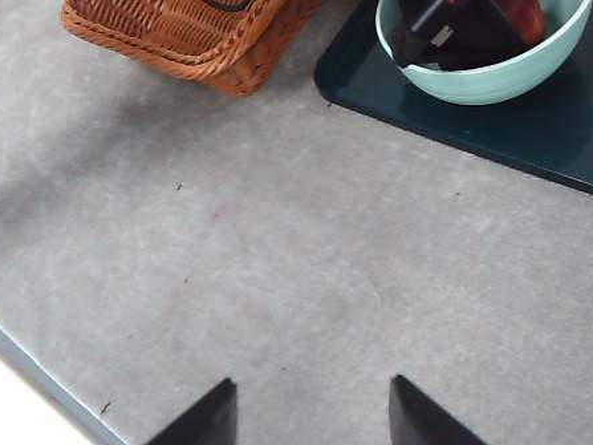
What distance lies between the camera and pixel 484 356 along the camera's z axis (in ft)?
0.980

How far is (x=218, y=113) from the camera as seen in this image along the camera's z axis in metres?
0.452

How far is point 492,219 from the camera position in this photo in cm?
33.3

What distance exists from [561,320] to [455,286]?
0.055 metres

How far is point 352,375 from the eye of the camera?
1.044ft

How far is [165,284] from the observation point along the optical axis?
0.392 m

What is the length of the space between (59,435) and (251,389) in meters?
0.127

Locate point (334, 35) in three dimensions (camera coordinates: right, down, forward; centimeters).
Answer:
(2.8, -13.7, 44.8)

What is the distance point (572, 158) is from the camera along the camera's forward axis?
0.329 metres

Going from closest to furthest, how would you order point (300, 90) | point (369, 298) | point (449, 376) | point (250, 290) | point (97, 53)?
point (449, 376), point (369, 298), point (250, 290), point (300, 90), point (97, 53)

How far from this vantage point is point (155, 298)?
39.0 centimetres

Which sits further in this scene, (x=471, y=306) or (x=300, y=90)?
(x=300, y=90)

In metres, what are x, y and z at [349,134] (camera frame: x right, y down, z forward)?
(0.035, -0.058, 0.398)

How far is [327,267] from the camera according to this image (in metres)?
0.356

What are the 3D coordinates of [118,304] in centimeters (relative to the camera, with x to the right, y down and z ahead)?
(-11.8, 5.5, 39.8)

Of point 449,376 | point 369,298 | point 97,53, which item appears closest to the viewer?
point 449,376

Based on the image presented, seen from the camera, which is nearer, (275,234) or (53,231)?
(275,234)

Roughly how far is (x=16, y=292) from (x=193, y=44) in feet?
0.762

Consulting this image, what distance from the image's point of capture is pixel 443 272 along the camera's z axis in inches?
12.92

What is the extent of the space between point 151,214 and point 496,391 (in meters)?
0.260

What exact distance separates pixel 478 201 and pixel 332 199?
0.089m

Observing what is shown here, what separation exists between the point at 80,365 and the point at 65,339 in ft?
0.083
